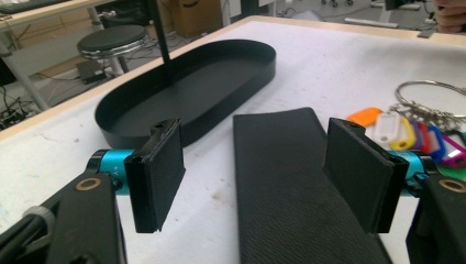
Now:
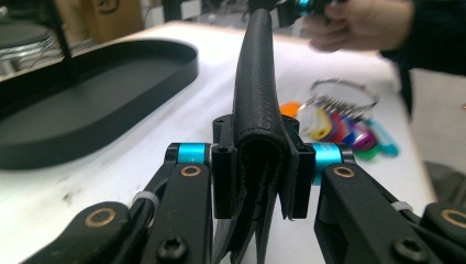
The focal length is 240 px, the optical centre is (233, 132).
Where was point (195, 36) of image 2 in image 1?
[272, 33]
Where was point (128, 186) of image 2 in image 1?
[215, 177]
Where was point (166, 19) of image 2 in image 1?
[243, 7]
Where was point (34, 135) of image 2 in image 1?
[145, 128]
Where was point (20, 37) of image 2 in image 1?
[126, 36]
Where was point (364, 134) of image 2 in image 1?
[458, 151]
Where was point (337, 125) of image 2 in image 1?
[424, 137]
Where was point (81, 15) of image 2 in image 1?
[169, 10]
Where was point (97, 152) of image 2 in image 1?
[190, 145]
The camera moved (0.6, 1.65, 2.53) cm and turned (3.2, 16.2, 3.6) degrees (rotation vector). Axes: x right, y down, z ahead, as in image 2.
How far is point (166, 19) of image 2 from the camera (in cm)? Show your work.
Match in image 1: (243, 7)
Lens distortion: small
With the camera's turn undone = (243, 7) rotated by (-3.2, -16.2, -3.6) degrees = (167, 22)
Parallax in y = 22 - 19 = 3 px, too small to triangulate
Depth by eye ≈ 135.6 cm
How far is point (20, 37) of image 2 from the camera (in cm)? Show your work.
Match in image 1: (126, 36)
Lens distortion: small
With the camera's turn undone = (126, 36) rotated by (-3.2, -16.2, -3.6) degrees = (27, 45)
Parallax in y = 45 - 37 = 8 px, too small to triangulate
Depth by eye ≈ 87.4 cm
